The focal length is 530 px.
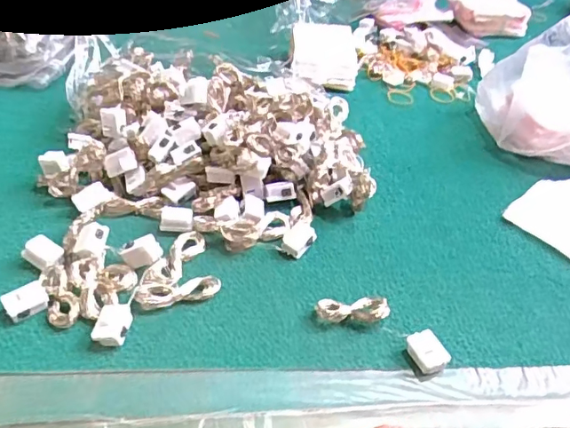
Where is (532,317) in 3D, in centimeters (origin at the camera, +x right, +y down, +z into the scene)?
(19.7, 8.2, 42.5)

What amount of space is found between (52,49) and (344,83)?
348mm

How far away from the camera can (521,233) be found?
0.494 metres

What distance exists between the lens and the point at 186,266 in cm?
43.0

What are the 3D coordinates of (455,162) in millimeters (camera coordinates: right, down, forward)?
(185, -55, 578)

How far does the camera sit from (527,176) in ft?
1.854

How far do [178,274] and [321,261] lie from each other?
11.8cm

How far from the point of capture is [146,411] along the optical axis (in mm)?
338

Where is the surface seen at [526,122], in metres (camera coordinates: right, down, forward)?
(0.262, -0.099, 0.577)

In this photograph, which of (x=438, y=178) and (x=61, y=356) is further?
(x=438, y=178)

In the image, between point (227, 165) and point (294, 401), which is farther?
point (227, 165)

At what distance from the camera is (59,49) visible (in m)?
0.620

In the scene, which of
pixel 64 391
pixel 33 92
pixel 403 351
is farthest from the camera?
pixel 33 92

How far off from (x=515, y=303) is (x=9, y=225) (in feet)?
1.393

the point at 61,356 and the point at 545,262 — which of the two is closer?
the point at 61,356

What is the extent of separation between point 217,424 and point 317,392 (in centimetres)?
6.9

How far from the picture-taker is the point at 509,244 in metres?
0.483

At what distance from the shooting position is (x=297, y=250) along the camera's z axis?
1.454 ft

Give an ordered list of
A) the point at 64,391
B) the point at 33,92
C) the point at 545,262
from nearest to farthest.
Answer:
the point at 64,391 < the point at 545,262 < the point at 33,92

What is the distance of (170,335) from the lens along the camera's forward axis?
38.1cm

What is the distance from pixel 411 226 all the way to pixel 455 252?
0.150 ft

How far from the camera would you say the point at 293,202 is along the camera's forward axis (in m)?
0.496

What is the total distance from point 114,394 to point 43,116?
0.350 m
